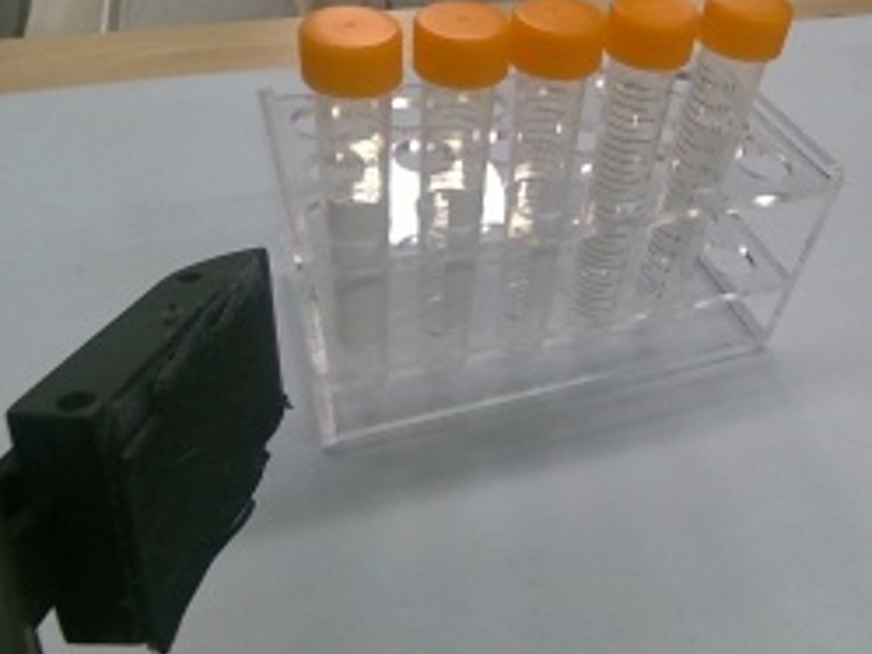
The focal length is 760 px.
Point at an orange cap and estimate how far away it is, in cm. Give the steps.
Pixel: (348, 33)
Opposite edges: (302, 52), (400, 52)
Size in the image = 400 - 302 = 98 px
Actual size ≈ 1.9 cm
Distance = focal length · actual size / size in the image = 760 · 1.9 / 98 = 14.7 cm
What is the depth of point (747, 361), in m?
0.260
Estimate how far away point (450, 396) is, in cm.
23.5
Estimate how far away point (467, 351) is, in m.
0.221
